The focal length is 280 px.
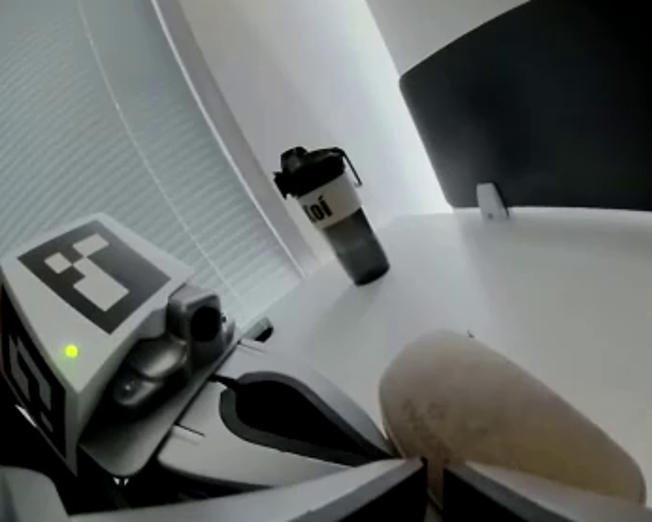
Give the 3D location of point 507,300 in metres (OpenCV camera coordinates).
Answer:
(0.176, 0.035, 0.238)

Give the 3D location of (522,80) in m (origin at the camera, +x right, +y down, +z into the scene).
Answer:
(0.204, -0.226, 0.259)

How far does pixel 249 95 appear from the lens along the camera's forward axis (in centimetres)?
64.7

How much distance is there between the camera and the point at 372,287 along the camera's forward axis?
0.44 metres

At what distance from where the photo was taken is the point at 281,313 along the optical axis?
57.2 cm

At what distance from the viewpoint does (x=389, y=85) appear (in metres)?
0.71

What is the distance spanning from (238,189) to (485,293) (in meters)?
0.58

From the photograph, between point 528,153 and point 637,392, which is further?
point 528,153

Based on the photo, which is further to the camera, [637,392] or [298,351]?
[298,351]

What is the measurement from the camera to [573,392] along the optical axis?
0.12 m

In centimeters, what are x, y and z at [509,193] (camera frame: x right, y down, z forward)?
(26.1, -11.3, 36.2)

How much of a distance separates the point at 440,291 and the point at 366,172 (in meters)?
0.49

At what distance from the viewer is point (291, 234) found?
69.9 centimetres

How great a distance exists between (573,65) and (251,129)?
61.4 cm

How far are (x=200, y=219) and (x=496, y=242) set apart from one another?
60.4 centimetres

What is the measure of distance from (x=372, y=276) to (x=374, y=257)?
3.0 cm

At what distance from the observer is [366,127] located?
2.353 feet

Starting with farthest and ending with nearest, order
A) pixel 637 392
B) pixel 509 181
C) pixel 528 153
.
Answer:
pixel 509 181
pixel 528 153
pixel 637 392

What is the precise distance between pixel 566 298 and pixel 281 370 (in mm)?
243

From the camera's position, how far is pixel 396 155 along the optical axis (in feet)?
2.44

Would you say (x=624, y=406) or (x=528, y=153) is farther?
(x=528, y=153)

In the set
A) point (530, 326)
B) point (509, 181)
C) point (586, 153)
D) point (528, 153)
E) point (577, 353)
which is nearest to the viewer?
point (577, 353)

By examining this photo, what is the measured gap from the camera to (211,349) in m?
0.15
